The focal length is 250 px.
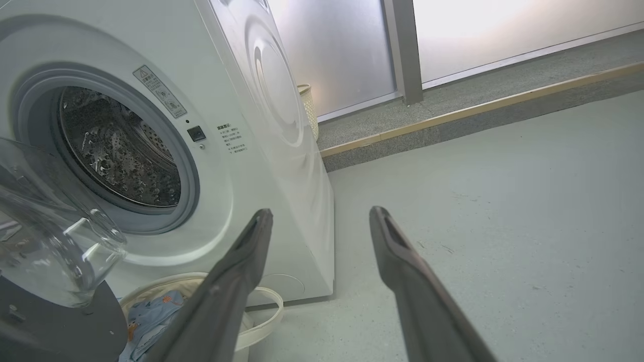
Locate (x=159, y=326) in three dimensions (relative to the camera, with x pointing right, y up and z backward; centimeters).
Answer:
(-29.2, -26.5, -43.7)

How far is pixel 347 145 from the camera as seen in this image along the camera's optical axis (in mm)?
1074

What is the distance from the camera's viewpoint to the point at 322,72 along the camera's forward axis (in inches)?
50.68

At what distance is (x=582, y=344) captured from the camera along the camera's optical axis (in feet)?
1.270

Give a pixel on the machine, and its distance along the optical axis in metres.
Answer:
[262, 151], 0.391 metres

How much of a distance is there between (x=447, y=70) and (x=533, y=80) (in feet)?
1.210

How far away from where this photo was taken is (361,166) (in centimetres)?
110.9

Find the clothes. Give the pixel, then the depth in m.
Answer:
[151, 317], 0.451 m

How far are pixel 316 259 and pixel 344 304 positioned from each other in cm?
15.4

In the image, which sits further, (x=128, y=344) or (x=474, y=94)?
(x=474, y=94)

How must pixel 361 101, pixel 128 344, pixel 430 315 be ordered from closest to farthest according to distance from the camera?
pixel 430 315
pixel 128 344
pixel 361 101

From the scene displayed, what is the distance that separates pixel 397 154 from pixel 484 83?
545 millimetres

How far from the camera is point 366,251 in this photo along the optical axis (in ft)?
2.317

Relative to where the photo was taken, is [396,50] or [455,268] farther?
[396,50]

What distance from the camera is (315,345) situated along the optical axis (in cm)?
53.0

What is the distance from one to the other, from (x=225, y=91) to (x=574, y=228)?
0.805 meters

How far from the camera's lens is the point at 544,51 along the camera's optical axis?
3.838 ft

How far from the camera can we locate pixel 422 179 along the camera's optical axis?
2.963 feet

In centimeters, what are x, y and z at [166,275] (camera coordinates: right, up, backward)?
(-36.0, -22.3, -57.0)
